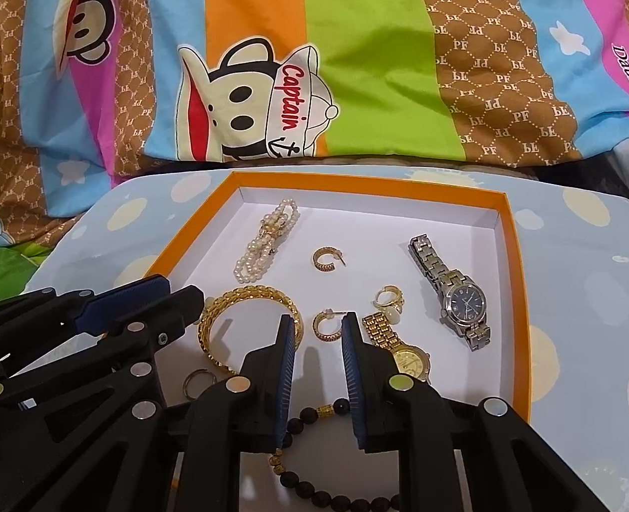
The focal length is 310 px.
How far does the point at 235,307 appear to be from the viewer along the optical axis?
185mm

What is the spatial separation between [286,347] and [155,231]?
0.21 metres

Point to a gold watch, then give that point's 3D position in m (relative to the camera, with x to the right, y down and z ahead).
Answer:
[404,350], at (0.042, 0.044, 0.136)

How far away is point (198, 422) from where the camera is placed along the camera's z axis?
0.06 meters

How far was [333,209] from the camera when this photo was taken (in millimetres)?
231

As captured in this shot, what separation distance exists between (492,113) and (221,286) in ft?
1.01

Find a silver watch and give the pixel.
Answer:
[453, 294]

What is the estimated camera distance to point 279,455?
4.67 inches

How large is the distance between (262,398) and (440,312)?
0.12 m

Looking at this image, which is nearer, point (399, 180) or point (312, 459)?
point (312, 459)

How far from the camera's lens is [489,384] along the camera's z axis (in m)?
0.12

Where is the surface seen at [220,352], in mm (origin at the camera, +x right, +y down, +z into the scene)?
(-53, 55, 164)

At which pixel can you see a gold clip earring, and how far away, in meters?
[388,299], 0.172 meters

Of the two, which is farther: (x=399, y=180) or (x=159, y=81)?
(x=159, y=81)

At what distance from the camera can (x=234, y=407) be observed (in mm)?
72

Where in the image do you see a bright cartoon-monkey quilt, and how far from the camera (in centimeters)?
(366, 36), 28.6 centimeters

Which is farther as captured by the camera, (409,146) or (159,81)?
(159,81)

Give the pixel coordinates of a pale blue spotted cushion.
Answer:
(617,363)

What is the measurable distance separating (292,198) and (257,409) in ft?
0.61

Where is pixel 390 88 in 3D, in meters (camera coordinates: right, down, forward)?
(0.088, -0.195, 0.317)

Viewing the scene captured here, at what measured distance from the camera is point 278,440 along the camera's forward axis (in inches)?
2.69

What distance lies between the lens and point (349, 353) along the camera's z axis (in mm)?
96

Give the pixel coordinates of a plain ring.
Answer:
[199, 382]
